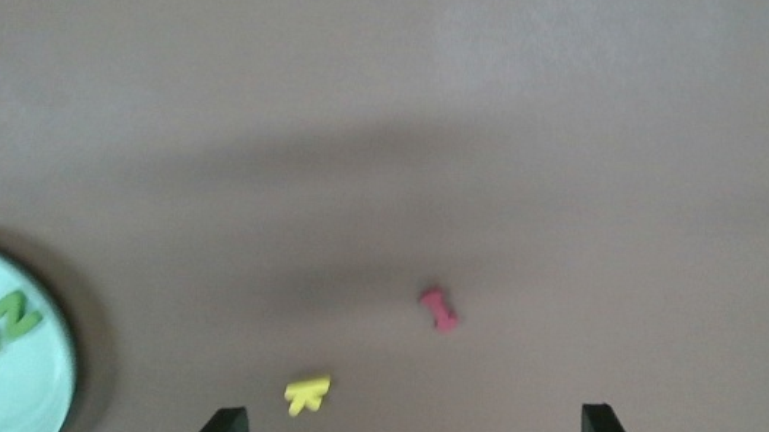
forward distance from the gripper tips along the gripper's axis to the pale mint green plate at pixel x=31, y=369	26 centimetres.
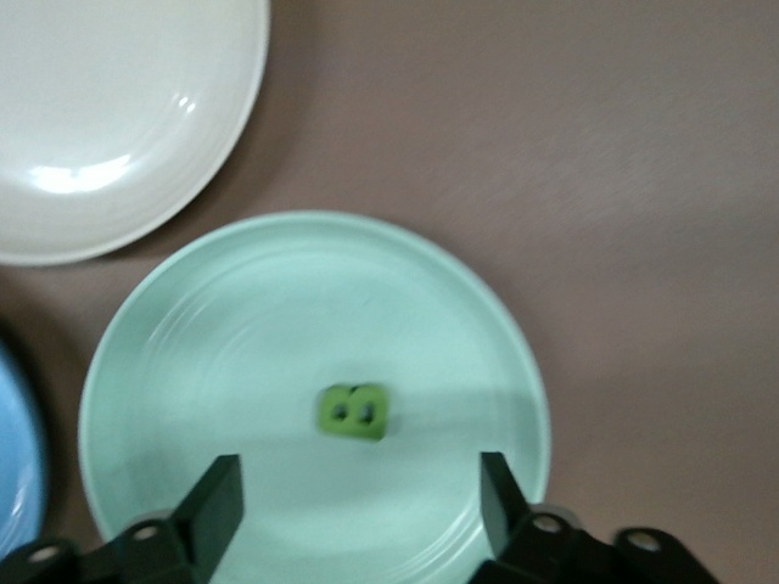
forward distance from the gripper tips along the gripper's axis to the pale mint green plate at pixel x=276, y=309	6 centimetres.
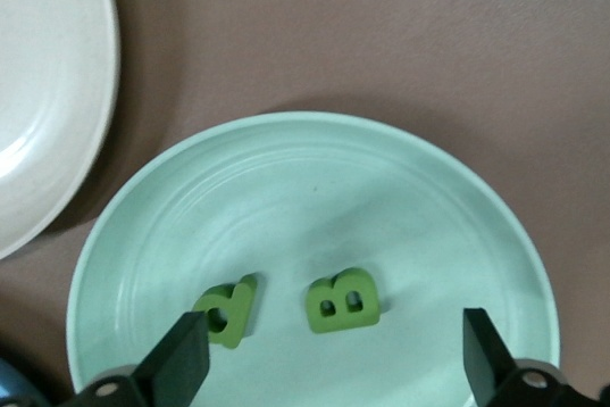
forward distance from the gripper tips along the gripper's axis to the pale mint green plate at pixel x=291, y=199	3 centimetres.
